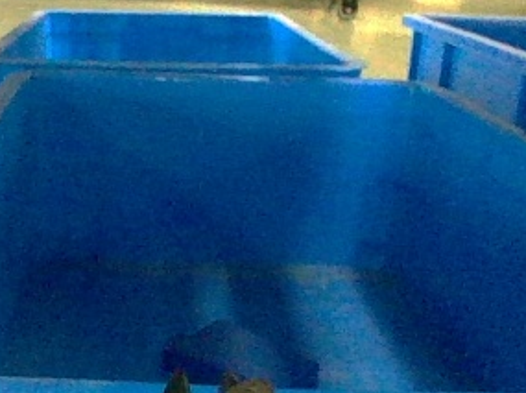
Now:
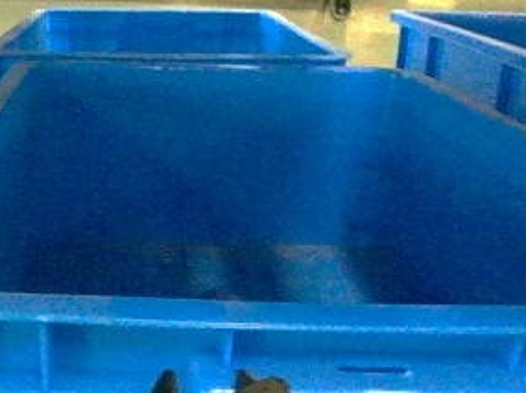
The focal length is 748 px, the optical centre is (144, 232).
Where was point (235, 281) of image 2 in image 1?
[241, 309]
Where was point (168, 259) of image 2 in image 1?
[171, 280]
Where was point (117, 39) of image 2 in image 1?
[119, 42]
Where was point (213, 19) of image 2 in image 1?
[219, 22]
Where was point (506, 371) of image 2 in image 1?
out of view
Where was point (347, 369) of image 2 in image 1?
out of view
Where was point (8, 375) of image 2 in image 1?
out of view
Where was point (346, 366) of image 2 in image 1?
out of view
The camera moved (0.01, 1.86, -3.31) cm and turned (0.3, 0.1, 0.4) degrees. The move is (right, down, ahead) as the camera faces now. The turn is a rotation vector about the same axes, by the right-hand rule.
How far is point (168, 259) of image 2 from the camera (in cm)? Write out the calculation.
In image 1: (171, 280)
Lens distortion: small
With the camera's turn undone = (171, 280) rotated by (-0.3, -0.1, -0.4) degrees = (170, 284)
Shift in y = 284 - 259 = 25 px
Pixels from centre = 284 - 232 = 52 px
Depth = (focal length × move down - pixels from centre × move ahead) / shift = (748 × 1.86 - 52 × (-3.31)) / 25 = (1391.28 - (-172.12)) / 25 = 1563.4 / 25 = 62.5 cm
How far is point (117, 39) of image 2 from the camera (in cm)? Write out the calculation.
In image 1: (119, 42)
Lens distortion: small
With the camera's turn undone = (119, 42) rotated by (-0.3, -0.1, -0.4) degrees = (116, 46)
Shift in y = 46 - 39 = 7 px, too small to triangulate
Depth by eye ≈ 102.7 cm
